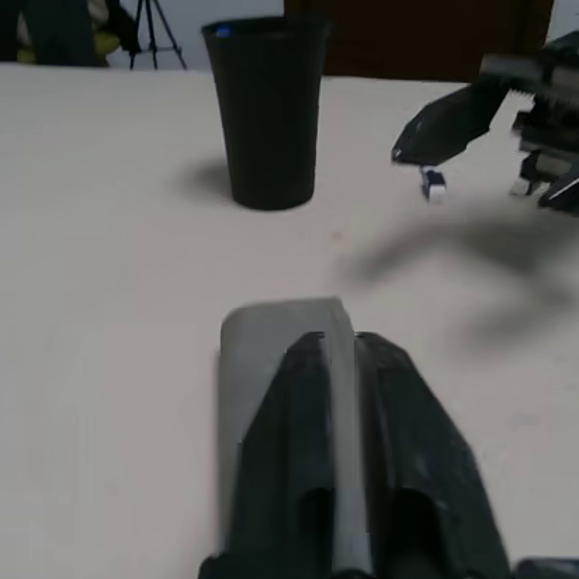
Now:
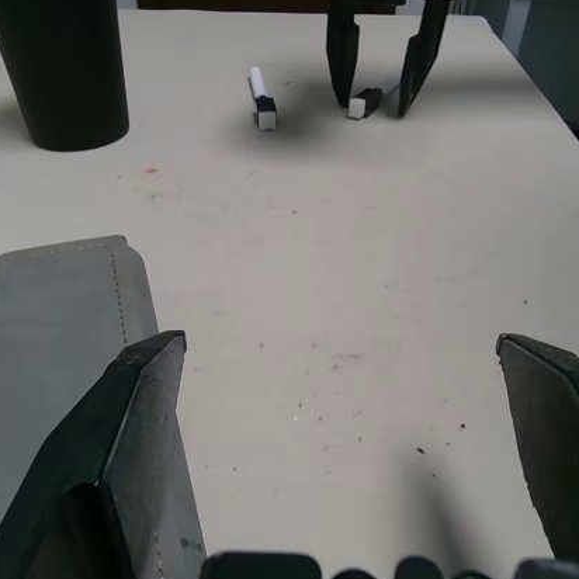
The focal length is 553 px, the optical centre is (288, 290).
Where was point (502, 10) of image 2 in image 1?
out of view
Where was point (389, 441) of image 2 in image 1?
[567, 502]
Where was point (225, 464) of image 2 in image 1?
hidden
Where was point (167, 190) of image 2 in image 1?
[354, 255]
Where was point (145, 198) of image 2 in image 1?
[335, 261]
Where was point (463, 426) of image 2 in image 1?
out of view
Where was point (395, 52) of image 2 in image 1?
hidden
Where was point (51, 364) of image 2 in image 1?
hidden
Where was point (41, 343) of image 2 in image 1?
hidden
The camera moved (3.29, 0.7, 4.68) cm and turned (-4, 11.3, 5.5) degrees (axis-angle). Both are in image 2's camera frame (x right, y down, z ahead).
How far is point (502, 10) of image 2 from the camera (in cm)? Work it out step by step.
Match in image 1: out of view, so can't triangulate
Estimated depth: about 138.4 cm
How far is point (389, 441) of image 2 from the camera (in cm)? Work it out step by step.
Match in image 1: (567, 502)
Lens distortion: small
Corrected for the turn = (567, 502) rotated by (4, -11.3, -5.5) degrees = (452, 425)
Parallax in x = 452 - 389 = 63 px
Pixels from centre = 452 - 288 = 164 px
Depth = (focal length * move right - pixels from centre * move ahead) / parallax = (553 * 3.29 - 164 * 4.68) / 63 = (1819.37 - 767.52) / 63 = 1051.85 / 63 = 16.7 cm
